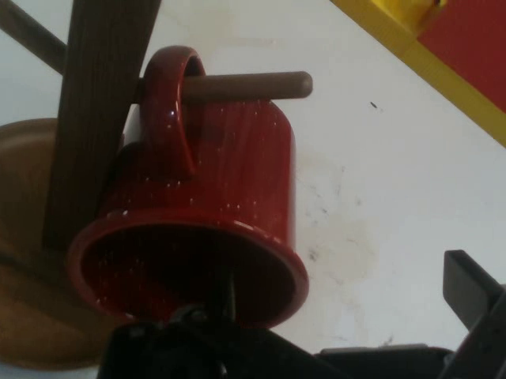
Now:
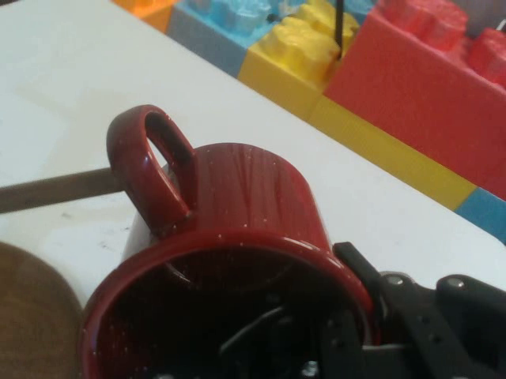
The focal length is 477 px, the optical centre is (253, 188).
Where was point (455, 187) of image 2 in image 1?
out of view
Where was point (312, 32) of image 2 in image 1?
out of view
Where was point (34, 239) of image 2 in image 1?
hidden
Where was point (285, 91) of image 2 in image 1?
[376, 32]
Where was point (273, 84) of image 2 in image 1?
[364, 22]
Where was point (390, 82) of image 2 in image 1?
[493, 36]
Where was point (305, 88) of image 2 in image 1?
[398, 30]
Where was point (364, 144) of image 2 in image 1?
[449, 99]
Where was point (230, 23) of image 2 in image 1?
out of view
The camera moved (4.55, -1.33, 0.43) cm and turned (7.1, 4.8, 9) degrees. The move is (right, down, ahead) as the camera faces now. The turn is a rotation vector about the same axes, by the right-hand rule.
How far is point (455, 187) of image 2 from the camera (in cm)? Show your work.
Match in image 1: out of view, so can't triangulate
Depth: about 83.6 cm
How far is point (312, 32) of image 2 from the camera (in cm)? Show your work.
Match in image 1: out of view, so can't triangulate
Depth: about 90.7 cm
